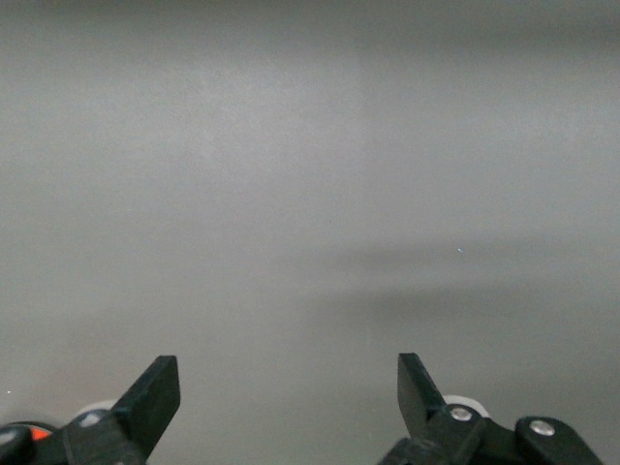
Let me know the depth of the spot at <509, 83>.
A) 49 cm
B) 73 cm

A)

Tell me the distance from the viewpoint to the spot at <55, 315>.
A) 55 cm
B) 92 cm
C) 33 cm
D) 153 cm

A)

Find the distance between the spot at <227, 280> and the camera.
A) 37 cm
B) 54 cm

B)

